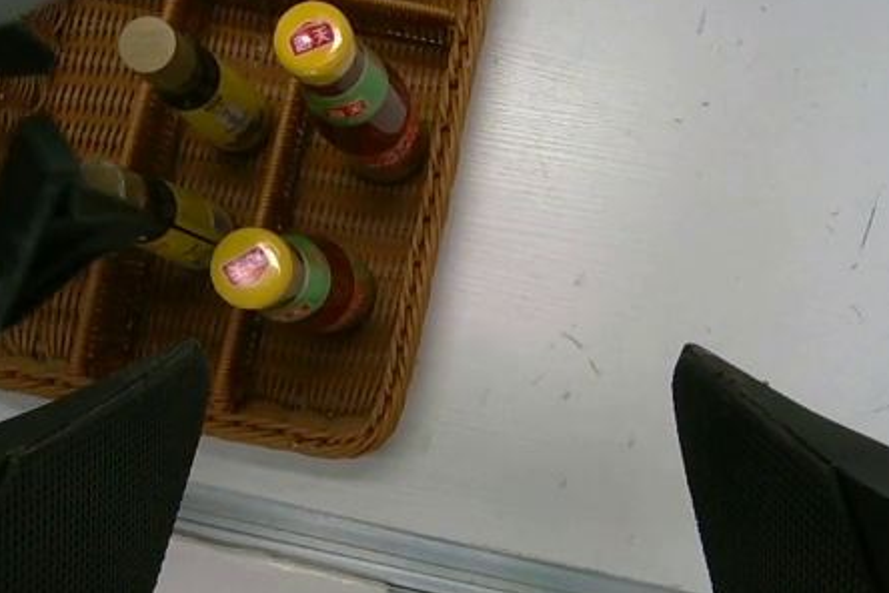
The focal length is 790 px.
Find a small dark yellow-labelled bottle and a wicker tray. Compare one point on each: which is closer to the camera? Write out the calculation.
Small dark yellow-labelled bottle: at (193, 81), depth: about 39.4 cm
Wicker tray: at (313, 395), depth: about 50.2 cm
Comparison: 39.4 < 50.2
Closer to the camera: small dark yellow-labelled bottle
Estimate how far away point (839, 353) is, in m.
0.51
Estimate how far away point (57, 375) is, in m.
0.45
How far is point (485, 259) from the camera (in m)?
0.51
